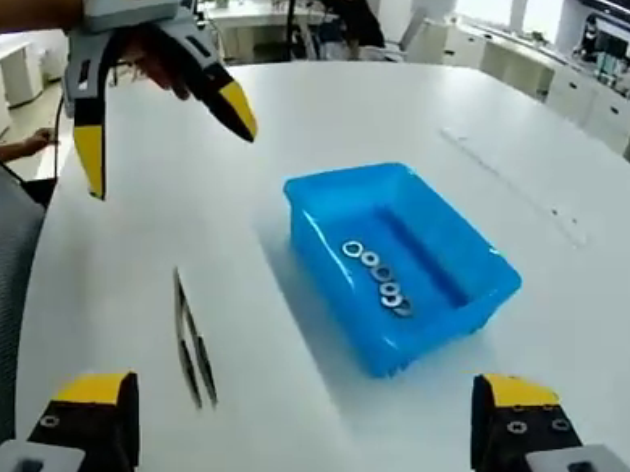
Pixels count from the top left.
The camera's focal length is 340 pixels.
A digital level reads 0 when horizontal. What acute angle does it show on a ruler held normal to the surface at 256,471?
90°

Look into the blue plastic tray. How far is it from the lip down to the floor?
5.0 cm

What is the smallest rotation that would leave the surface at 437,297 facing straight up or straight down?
1°

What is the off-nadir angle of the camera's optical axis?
48°

